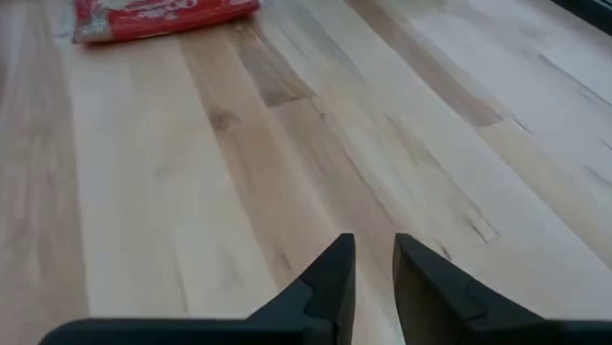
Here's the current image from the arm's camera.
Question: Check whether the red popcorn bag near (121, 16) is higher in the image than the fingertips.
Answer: yes

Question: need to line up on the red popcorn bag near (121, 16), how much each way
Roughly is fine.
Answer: 8 inches left / 3 inches up

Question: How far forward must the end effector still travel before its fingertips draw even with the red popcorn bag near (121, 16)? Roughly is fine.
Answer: 9 inches

